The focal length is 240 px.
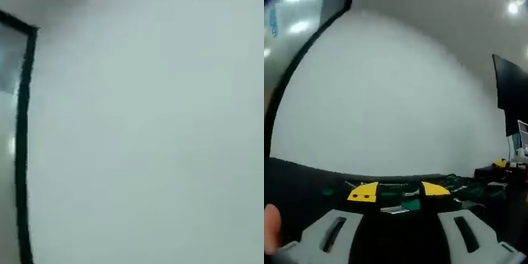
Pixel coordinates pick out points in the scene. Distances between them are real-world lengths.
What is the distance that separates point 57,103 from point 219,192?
865 mm

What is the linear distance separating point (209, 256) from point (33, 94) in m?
1.24

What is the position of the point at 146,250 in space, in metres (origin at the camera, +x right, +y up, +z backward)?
(0.044, -0.357, -0.679)

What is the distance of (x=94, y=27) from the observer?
3.835 ft

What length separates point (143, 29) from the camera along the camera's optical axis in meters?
0.96

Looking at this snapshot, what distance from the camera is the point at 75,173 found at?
950 millimetres

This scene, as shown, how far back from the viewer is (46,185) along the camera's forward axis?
105.0cm

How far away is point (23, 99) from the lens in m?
1.35

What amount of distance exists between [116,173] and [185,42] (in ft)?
1.71

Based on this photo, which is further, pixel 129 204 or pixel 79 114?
pixel 79 114

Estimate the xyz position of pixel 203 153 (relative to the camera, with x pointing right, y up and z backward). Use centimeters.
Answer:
(20.0, -5.6, -66.9)

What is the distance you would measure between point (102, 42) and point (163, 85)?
1.460 ft

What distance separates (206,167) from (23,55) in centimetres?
138.5

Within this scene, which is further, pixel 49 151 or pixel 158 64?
pixel 49 151

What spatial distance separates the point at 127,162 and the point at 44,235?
0.55 m

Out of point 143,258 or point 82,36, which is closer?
point 143,258

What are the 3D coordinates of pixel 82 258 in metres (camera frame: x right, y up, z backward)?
(-0.190, -0.469, -0.818)

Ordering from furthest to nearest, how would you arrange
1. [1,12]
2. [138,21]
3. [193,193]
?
[1,12], [138,21], [193,193]

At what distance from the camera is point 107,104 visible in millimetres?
948

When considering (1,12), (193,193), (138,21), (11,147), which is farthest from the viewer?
(1,12)

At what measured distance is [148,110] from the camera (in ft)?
2.70

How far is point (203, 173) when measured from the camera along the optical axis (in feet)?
2.14

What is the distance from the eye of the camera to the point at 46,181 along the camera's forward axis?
105.7 centimetres
